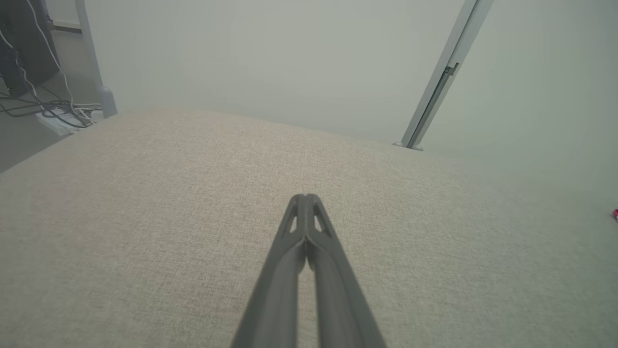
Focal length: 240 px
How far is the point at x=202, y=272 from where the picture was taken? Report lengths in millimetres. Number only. 167
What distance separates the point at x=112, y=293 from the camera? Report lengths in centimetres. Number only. 14.6
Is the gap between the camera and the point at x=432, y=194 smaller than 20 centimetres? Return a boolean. false
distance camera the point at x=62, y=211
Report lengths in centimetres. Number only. 18.9
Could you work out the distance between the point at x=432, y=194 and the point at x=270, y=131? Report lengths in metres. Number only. 0.253
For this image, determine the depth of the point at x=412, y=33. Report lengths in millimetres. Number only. 614
